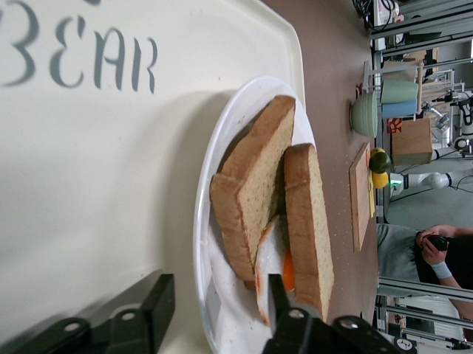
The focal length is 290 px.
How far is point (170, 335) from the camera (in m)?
0.17
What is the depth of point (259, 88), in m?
0.20
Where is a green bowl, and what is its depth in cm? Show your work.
Pixel: (363, 110)
Opposite edges: (363, 94), (363, 135)
Span in the image = 135 - 94 = 41 px
Real span ~ 10.2 cm
Distance from the camera = focal length * real span / span in the image = 290 * 10.2 / 41 = 72.1 cm
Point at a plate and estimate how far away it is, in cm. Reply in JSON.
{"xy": [235, 330], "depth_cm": 19.9}
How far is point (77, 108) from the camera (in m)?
0.12
